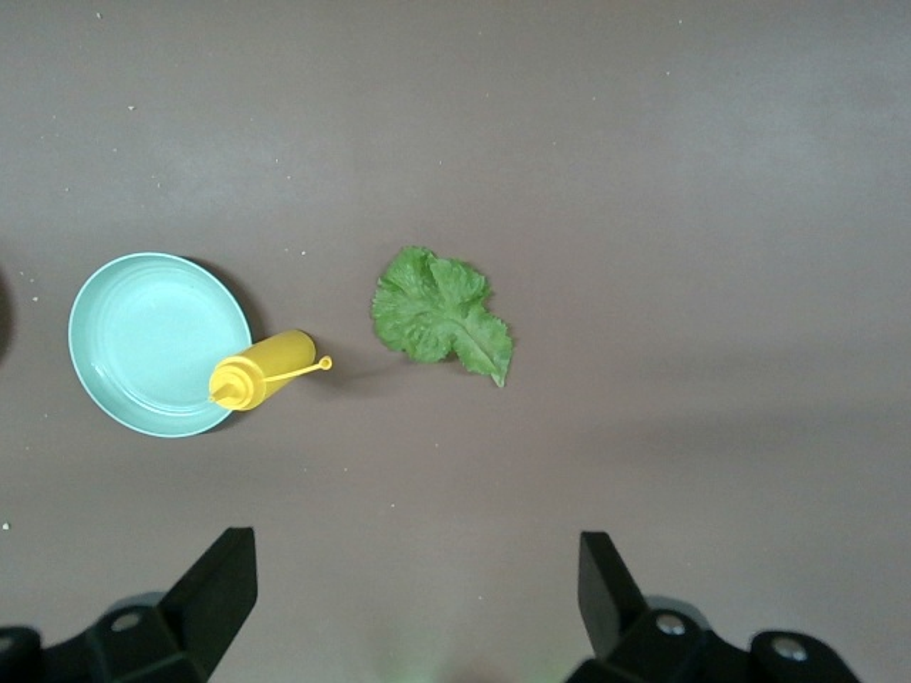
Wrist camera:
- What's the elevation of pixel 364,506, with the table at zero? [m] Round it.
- 0.00 m
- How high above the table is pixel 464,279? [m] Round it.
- 0.02 m
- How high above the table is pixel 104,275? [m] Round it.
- 0.02 m
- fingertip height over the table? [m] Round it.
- 0.42 m
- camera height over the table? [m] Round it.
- 0.57 m
